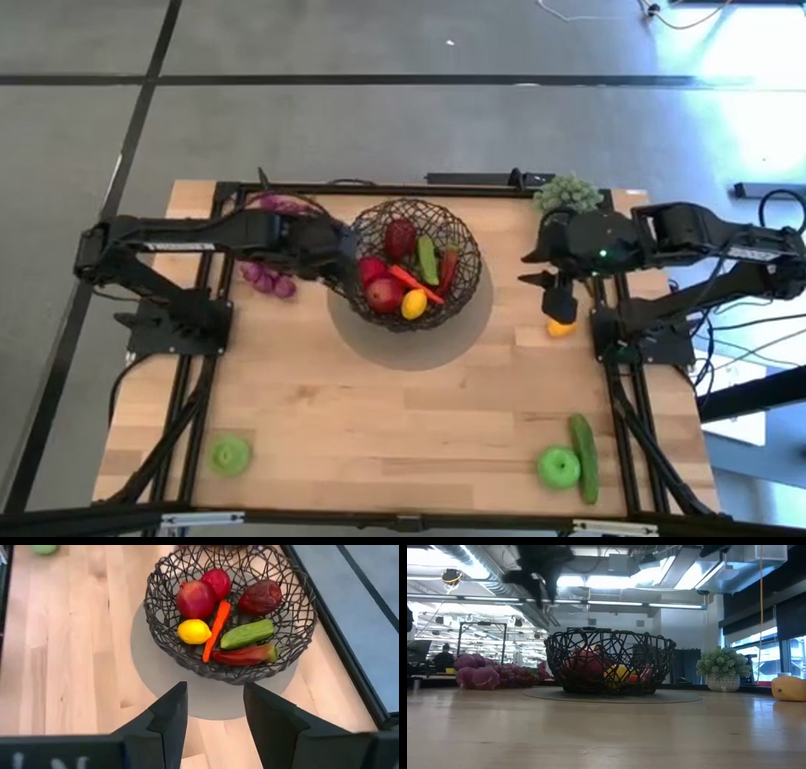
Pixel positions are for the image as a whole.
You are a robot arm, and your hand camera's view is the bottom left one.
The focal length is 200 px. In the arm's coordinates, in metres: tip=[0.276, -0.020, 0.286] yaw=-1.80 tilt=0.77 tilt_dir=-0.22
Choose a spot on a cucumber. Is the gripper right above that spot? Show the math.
Cucumber: pixel (246, 635)
Where the gripper would land: (204, 728)
Offset right in the picture ~ 0.084 m
Offset up in the picture ~ 0.175 m
Picture right, in the arm's axes = (cos(yaw), sin(yaw)) = (cos(-1.80), sin(-1.80)) = (-0.227, -0.974)
Picture up, in the arm's axes = (-sin(yaw), cos(yaw)) = (0.974, -0.227)
Move = offset right * picture right + offset up * picture up = 0.084 * (-0.227, -0.974) + 0.175 * (0.974, -0.227) = (0.151, -0.122) m
Goal = tip + move = (0.276, -0.020) + (0.151, -0.122) = (0.427, -0.142) m
Distance to move = sqrt(0.151**2 + (-0.122)**2) = 0.194 m
Lined up (within 0.02 m)? 0.194 >= 0.02, so no
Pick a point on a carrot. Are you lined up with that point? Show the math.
Carrot: pixel (215, 631)
Where the gripper would land: (204, 728)
Offset right in the picture ~ 0.022 m
Offset up in the picture ~ 0.189 m
Picture right, in the arm's axes = (cos(yaw), sin(yaw)) = (cos(-1.80), sin(-1.80)) = (-0.227, -0.974)
Picture up, in the arm's axes = (-sin(yaw), cos(yaw)) = (0.974, -0.227)
Move = offset right * picture right + offset up * picture up = 0.022 * (-0.227, -0.974) + 0.189 * (0.974, -0.227) = (0.179, -0.064) m
Goal = tip + move = (0.276, -0.020) + (0.179, -0.064) = (0.455, -0.084) m
Distance to move = sqrt(0.179**2 + (-0.064)**2) = 0.190 m
Lined up (within 0.02 m)? 0.190 >= 0.02, so no
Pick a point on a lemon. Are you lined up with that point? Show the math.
Lemon: pixel (193, 631)
Where the gripper would land: (204, 728)
Offset right in the picture ~ -0.021 m
Offset up in the picture ~ 0.176 m
Picture right, in the arm's axes = (cos(yaw), sin(yaw)) = (cos(-1.80), sin(-1.80)) = (-0.227, -0.974)
Picture up, in the arm's axes = (-sin(yaw), cos(yaw)) = (0.974, -0.227)
Move = offset right * picture right + offset up * picture up = -0.021 * (-0.227, -0.974) + 0.176 * (0.974, -0.227) = (0.176, -0.019) m
Goal = tip + move = (0.276, -0.020) + (0.176, -0.019) = (0.452, -0.039) m
Distance to move = sqrt(0.176**2 + (-0.019)**2) = 0.177 m
Lined up (within 0.02 m)? 0.177 >= 0.02, so no
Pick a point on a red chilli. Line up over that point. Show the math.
Red chilli: pixel (244, 656)
Where the gripper would land: (204, 728)
Offset right in the picture ~ 0.076 m
Offset up in the picture ~ 0.130 m
Picture right, in the arm's axes = (cos(yaw), sin(yaw)) = (cos(-1.80), sin(-1.80)) = (-0.227, -0.974)
Picture up, in the arm's axes = (-sin(yaw), cos(yaw)) = (0.974, -0.227)
Move = offset right * picture right + offset up * picture up = 0.076 * (-0.227, -0.974) + 0.130 * (0.974, -0.227) = (0.109, -0.104) m
Goal = tip + move = (0.276, -0.020) + (0.109, -0.104) = (0.385, -0.124) m
Distance to move = sqrt(0.109**2 + (-0.104)**2) = 0.151 m
Already lined up (within 0.02 m)? 0.151 >= 0.02, so no
